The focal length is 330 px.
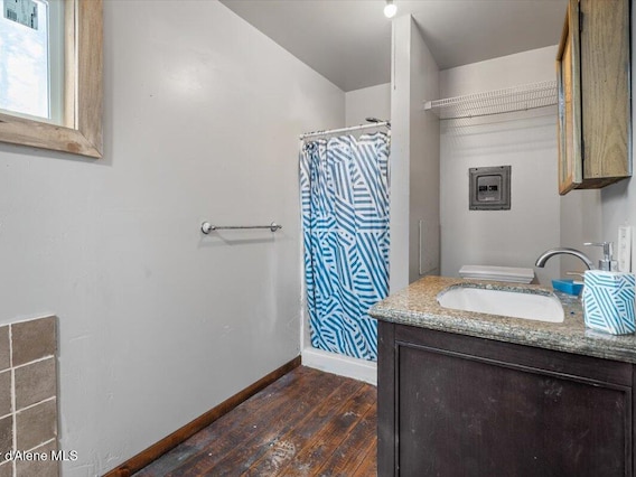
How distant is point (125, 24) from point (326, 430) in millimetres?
2097

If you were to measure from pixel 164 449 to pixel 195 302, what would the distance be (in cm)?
68

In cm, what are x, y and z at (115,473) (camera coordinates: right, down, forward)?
(-83, 96, 134)

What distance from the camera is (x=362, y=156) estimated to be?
7.27ft

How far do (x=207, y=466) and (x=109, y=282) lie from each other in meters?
0.92

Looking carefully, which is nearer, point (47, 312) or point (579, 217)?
point (47, 312)

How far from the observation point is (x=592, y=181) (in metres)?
1.02

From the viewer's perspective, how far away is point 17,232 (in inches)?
42.6

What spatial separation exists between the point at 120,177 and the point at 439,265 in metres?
2.28

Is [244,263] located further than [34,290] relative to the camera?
Yes

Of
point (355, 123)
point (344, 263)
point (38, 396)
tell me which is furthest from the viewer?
point (355, 123)

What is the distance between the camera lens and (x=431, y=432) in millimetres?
1000

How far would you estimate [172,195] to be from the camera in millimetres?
1560

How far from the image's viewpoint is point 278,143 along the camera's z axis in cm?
223

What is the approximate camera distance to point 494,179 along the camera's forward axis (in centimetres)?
248

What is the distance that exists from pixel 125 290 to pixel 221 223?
592mm

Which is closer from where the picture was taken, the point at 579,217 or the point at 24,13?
the point at 24,13

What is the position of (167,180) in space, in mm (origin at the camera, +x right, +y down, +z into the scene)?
(-705, -271, 1537)

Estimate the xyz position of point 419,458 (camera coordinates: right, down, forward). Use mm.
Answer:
(320, 692, 1025)

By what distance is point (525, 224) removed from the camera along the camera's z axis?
2389 mm

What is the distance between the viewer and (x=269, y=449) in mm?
1562

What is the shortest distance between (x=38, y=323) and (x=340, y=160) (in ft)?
5.96

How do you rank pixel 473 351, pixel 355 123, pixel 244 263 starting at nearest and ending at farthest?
1. pixel 473 351
2. pixel 244 263
3. pixel 355 123
